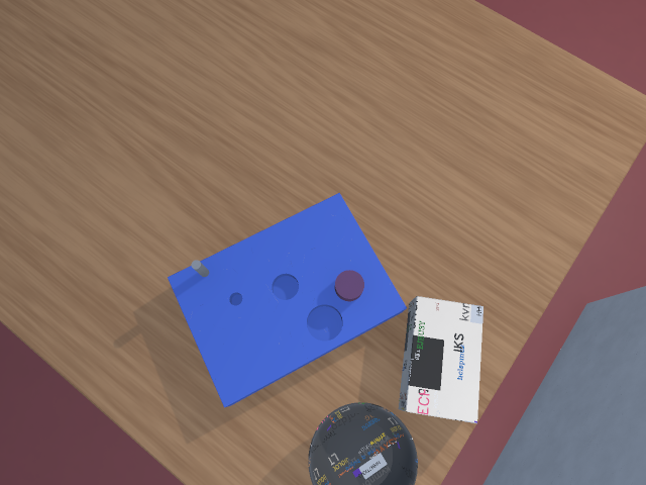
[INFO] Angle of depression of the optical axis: 73°
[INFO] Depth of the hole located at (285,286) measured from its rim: 0.01 m
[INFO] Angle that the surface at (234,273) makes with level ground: 0°
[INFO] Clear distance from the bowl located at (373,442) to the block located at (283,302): 0.05 m
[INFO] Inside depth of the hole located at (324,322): 0.01 m
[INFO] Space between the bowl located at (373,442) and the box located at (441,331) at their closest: 0.01 m
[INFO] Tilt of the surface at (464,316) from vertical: 90°
